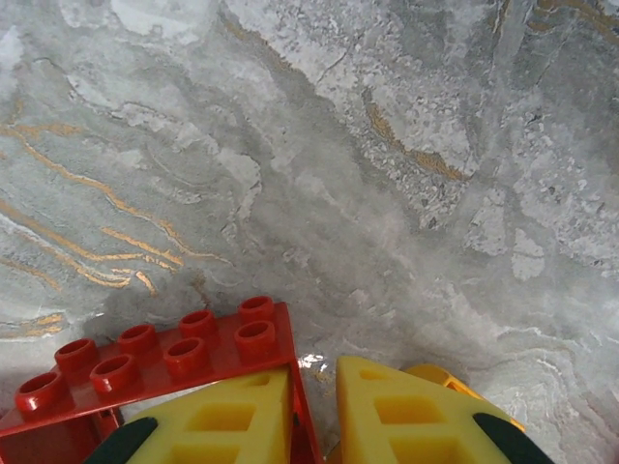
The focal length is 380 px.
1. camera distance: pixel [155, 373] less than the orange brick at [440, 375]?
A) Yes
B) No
A
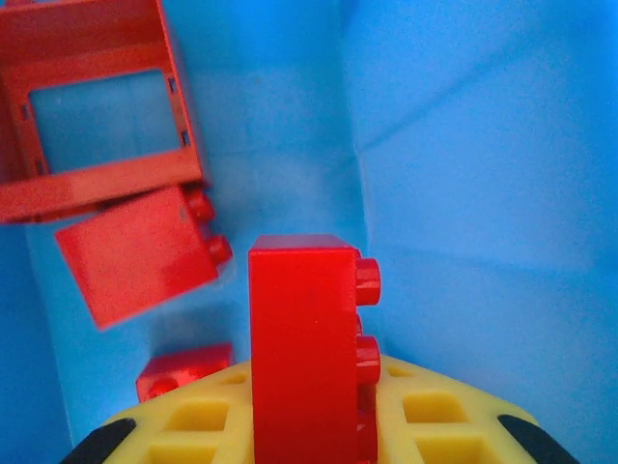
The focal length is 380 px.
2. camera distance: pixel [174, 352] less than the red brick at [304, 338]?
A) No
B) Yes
A
